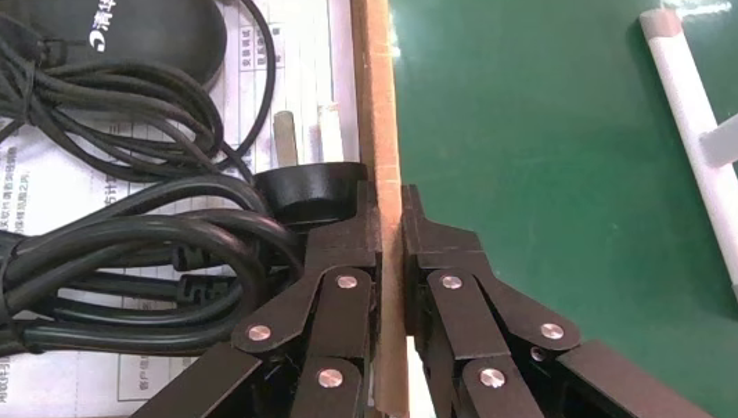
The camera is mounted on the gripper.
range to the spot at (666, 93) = 802 mm
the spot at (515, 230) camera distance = 759 mm
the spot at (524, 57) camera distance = 805 mm
